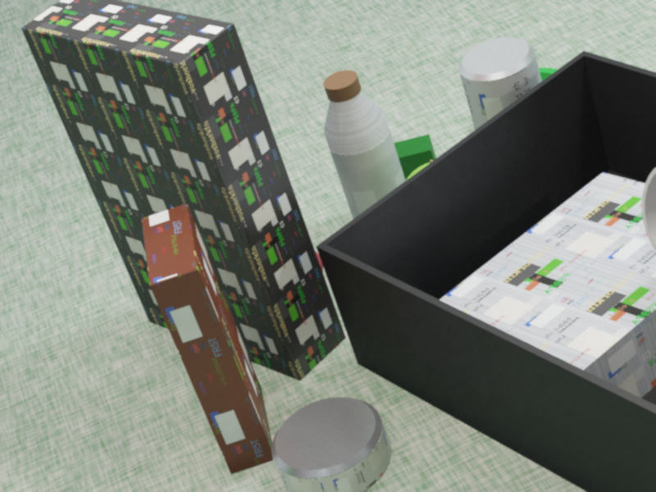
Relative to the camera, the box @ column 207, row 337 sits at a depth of 123 cm.
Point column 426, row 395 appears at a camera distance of 130 cm.
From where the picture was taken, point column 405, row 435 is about 128 cm away.
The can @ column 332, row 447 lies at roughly 124 cm from the camera.
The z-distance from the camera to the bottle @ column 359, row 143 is 145 cm.
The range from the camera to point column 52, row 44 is 131 cm.
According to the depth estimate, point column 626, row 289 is 123 cm from the camera.
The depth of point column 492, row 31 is 174 cm.
